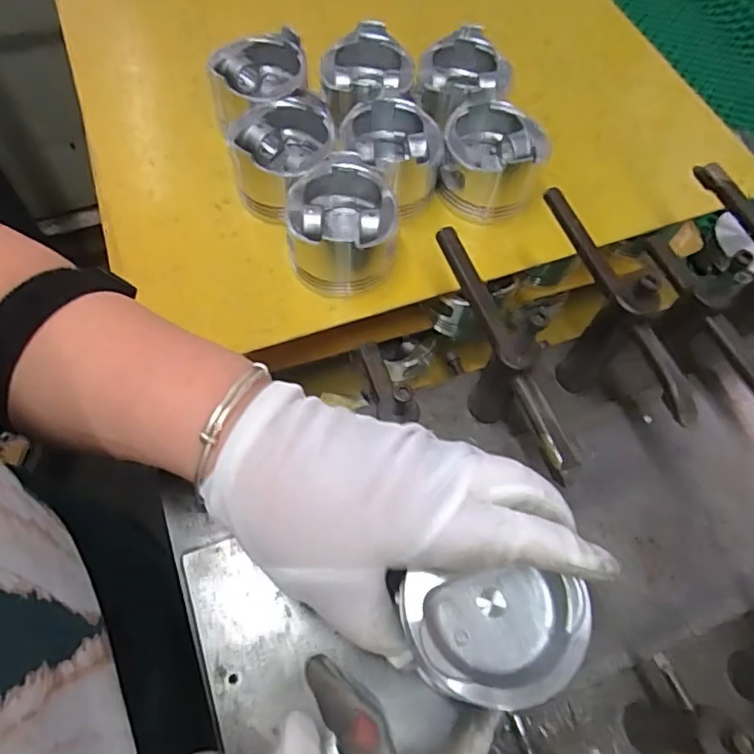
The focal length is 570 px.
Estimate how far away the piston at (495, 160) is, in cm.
40.3
